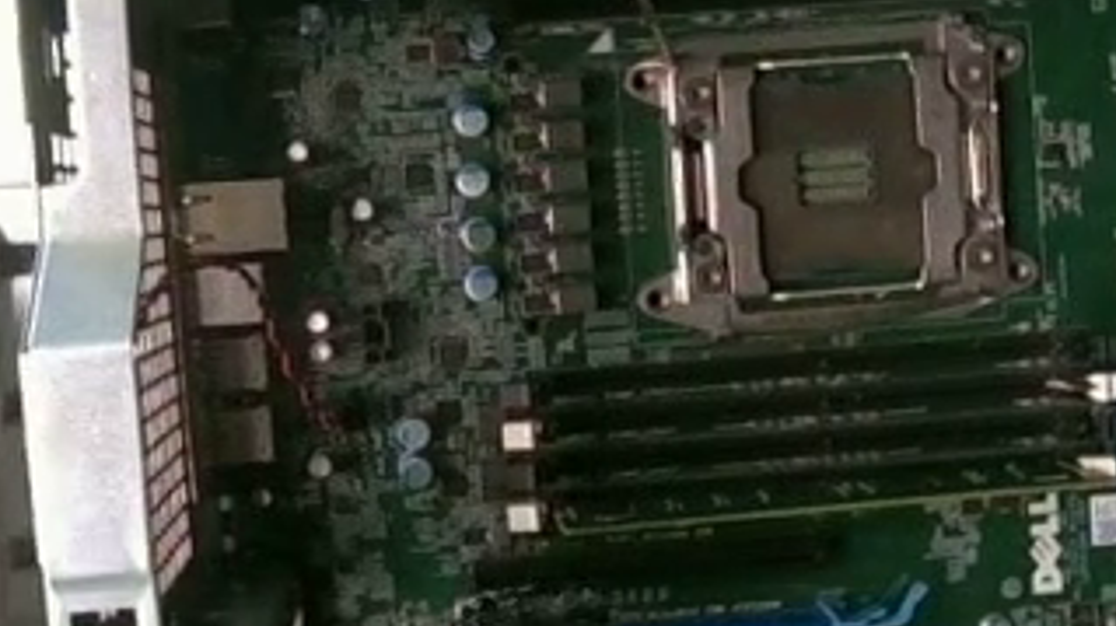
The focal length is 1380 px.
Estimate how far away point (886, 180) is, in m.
0.349
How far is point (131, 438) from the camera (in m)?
0.201
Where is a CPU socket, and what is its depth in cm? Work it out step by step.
Pixel: (837, 194)
Endpoints: (671, 190), (999, 164)
Size in the image = √((999 - 671)² + (190 - 164)²) = 329 px
Real size ≈ 8.4 cm
Distance from the camera = focal length · real size / size in the image = 1380 · 8.4 / 329 = 35.2 cm
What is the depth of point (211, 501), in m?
0.326
